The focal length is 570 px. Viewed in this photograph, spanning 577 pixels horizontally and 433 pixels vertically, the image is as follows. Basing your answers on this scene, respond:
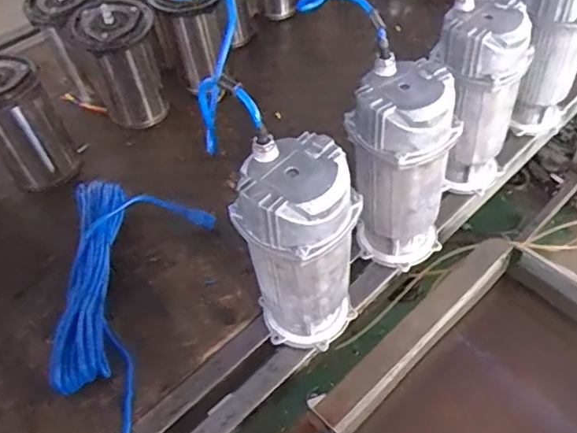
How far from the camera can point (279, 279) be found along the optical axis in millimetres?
667

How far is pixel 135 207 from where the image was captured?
0.979m

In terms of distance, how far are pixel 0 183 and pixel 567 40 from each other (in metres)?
1.076

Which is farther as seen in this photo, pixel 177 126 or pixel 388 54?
pixel 177 126

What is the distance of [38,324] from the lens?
0.862 meters

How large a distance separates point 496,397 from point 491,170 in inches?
15.25

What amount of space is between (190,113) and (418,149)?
62.3 centimetres

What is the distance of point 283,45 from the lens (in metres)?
1.391

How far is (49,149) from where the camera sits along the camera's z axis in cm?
108.7

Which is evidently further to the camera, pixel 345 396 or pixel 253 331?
pixel 253 331

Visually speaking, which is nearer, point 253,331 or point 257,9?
point 253,331

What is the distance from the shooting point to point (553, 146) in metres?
1.958

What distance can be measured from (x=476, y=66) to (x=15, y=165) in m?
0.859

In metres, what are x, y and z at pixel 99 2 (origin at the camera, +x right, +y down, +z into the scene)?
(-0.346, -0.394, 1.098)

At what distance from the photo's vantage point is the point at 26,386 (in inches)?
32.14

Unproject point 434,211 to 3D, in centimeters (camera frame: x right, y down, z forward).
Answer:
(21.2, -0.7, 80.4)

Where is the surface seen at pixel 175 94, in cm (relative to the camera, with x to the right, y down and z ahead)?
(-22.3, -24.5, 117.2)

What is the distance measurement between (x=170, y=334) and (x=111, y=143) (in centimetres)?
47.5

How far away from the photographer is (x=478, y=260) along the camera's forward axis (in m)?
0.878

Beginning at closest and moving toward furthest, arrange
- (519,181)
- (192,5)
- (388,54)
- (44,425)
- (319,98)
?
(388,54), (44,425), (192,5), (319,98), (519,181)

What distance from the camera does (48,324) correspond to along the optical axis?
0.857 meters

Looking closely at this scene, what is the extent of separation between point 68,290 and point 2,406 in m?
0.178

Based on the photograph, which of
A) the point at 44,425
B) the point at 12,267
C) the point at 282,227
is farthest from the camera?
the point at 12,267
